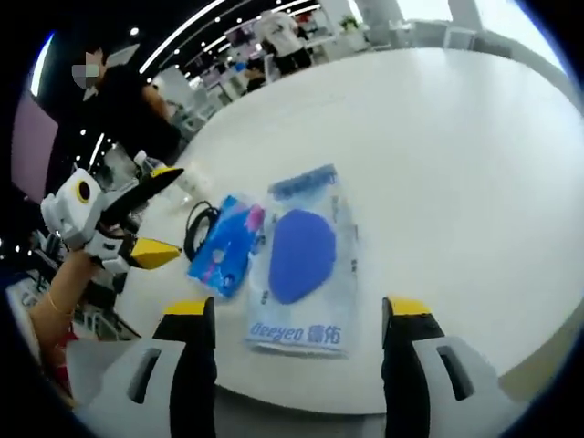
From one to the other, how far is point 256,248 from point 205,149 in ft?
1.770

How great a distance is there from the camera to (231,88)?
3.219m

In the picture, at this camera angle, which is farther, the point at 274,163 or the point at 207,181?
the point at 207,181

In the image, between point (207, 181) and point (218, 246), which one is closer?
point (218, 246)

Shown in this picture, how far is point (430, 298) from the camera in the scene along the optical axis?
12.9 cm

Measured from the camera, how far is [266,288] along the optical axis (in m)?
0.202

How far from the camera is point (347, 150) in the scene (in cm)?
28.4

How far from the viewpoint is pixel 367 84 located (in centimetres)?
41.6

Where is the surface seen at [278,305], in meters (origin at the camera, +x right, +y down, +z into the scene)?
(-0.018, 0.093, 0.184)

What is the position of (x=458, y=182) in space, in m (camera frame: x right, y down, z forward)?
(0.197, -0.040, 0.171)

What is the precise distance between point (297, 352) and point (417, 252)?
151 mm

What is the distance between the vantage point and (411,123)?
26.0cm

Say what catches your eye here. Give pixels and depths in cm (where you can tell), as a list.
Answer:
- pouch (307, 260): 19.5 cm
- cable (195, 228)

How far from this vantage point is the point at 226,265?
0.238 metres

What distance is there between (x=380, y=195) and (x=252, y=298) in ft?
0.618

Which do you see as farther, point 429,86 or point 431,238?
point 429,86

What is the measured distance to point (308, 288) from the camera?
0.582 ft

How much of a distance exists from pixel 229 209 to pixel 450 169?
308mm
